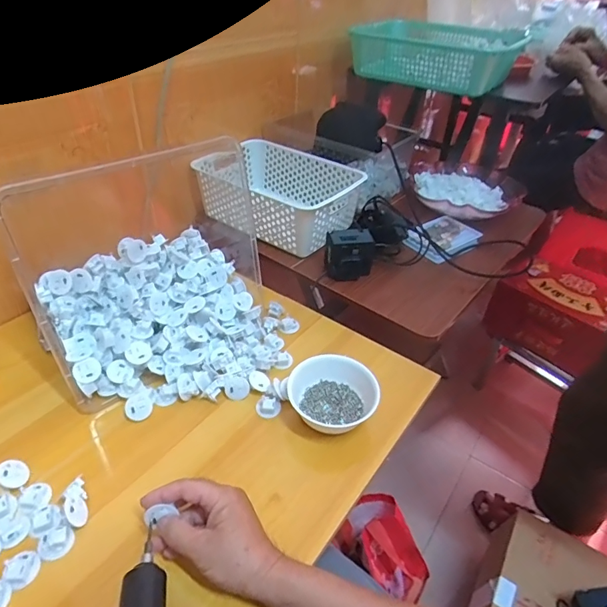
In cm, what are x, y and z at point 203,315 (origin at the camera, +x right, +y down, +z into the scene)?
(-15.0, 1.8, 65.5)

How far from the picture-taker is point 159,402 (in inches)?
23.03

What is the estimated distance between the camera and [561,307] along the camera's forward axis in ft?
3.35

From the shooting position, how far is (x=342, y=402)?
23.20 inches

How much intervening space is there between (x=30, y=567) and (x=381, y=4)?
1.44 metres

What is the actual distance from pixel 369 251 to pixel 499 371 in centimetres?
76.3

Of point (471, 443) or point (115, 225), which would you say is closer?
point (115, 225)

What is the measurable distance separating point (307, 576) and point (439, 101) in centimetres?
251.5

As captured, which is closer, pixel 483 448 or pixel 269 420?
pixel 269 420

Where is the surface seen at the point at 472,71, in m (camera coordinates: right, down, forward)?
(0.352, -0.482, 0.913)

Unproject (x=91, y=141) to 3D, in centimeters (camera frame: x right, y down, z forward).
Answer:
(-33.3, -25.4, 69.0)

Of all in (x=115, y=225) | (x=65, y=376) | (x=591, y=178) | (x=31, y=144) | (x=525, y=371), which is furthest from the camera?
(x=525, y=371)

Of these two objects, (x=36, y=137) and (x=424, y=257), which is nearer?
(x=36, y=137)

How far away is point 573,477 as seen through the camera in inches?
28.14

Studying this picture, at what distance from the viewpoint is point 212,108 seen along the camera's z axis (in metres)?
0.87

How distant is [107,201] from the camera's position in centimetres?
74.7

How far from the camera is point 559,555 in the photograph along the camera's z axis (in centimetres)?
71.4

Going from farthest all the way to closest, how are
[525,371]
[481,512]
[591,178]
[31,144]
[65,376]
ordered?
1. [525,371]
2. [591,178]
3. [481,512]
4. [31,144]
5. [65,376]

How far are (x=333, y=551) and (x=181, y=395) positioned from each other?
26.6cm

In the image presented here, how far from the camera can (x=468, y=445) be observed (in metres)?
1.12

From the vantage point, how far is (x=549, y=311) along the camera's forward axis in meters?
1.03

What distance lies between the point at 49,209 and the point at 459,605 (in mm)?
1031

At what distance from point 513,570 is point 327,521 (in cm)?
41.4
